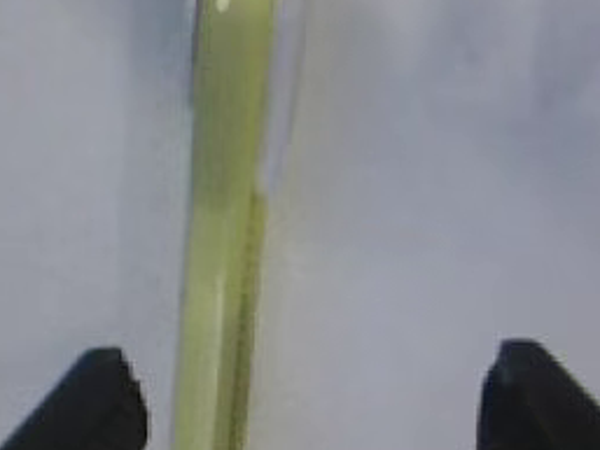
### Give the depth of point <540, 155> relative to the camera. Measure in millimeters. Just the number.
152

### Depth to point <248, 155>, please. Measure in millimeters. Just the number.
143

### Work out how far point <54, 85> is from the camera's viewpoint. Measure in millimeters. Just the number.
155

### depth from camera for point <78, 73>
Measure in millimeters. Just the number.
154

